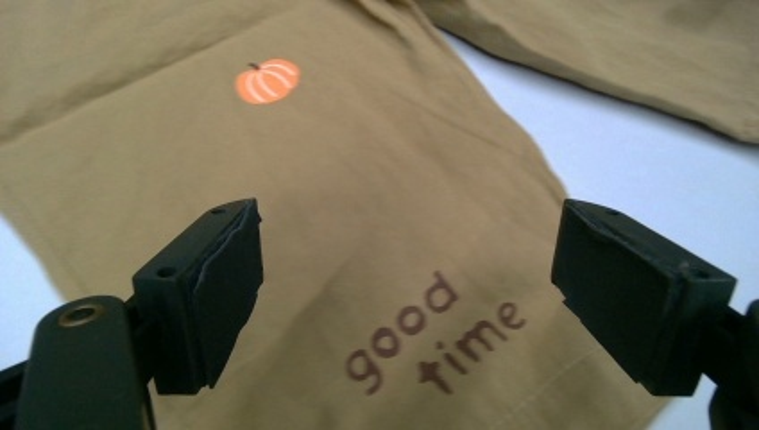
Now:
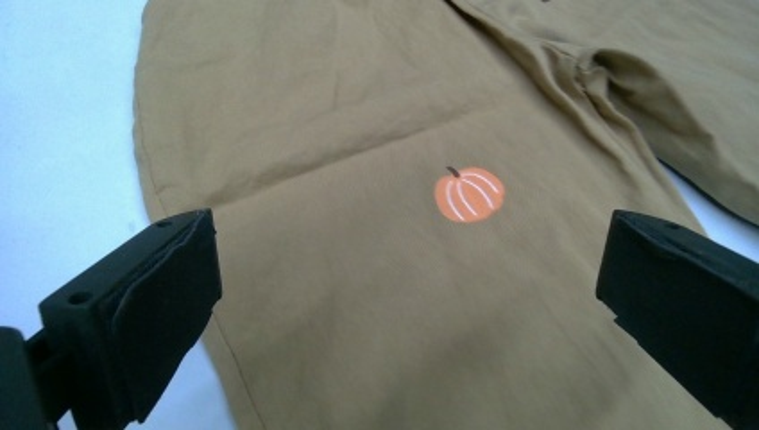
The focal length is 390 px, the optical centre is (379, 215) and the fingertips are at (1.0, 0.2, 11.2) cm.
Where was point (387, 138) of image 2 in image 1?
[190, 50]
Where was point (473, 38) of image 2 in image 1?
out of view
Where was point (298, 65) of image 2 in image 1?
[96, 1]
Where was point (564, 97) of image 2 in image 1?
out of view
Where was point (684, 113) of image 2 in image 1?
out of view
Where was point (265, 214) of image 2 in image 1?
[75, 129]
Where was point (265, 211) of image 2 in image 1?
[75, 127]
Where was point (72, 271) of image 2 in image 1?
out of view
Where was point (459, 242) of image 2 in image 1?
[261, 119]
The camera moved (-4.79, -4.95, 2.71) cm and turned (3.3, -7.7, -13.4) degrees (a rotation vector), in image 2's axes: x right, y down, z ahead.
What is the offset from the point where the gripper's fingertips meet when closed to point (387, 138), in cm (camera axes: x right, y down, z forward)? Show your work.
Match in image 1: (190, 50)
Lens distortion: small
Corrected for the turn = (190, 50) rotated by (-3.3, 7.7, 13.4) degrees = (291, 52)
Parallax in x = 291 - 387 = -96 px
Pixels from centre = 291 - 379 = -88 px
Depth = (focal length × move right - pixels from centre × move ahead) / parallax = (390 × (-4.79) - (-88) × 2.71) / (-96) = (-1868.1 - (-238.48)) / (-96) = -1629.62 / (-96) = 17.0 cm
Right of the camera = (x - centre x) × depth / focal length = (387 - 379) × 17.0 / 390 = 0.3 cm
Down from the camera = (y - centre y) × depth / focal length = (138 - 215) × 17.0 / 390 = -3.4 cm
From the fingertips = (right, down, depth) - fingertips = (0.3, -3.4, 17.0) - (1.0, 0.2, 11.2) = (-0.7, -3.6, 5.8) cm
If I closed now, would that point be between the fingertips? no
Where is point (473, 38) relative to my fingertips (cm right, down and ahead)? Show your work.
Match in image 1: out of view, so can't triangulate
Estimated depth ≈ 20.8 cm
Right of the camera = (x - centre x) × depth / focal length = (473 - 379) × 20.8 / 390 = 5.0 cm
Down from the camera = (y - centre y) × depth / focal length = (38 - 215) × 20.8 / 390 = -9.4 cm
From the fingertips = (right, down, depth) - fingertips = (5.0, -9.4, 20.8) - (1.0, 0.2, 11.2) = (4.0, -9.6, 9.6) cm
If I closed now, would that point be between the fingertips? no
